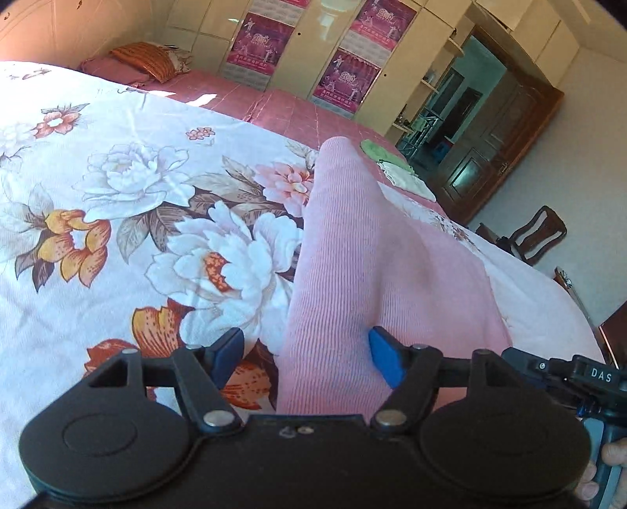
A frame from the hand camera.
* **pixel column 258, row 370 ↔ the flowered sheet near column 117, row 188 distance:** 16.4 cm
* **depth of the flowered sheet near column 117, row 188:** 17.8 cm
* **dist pixel column 75, row 177 to pixel column 243, row 273:** 15.5 cm
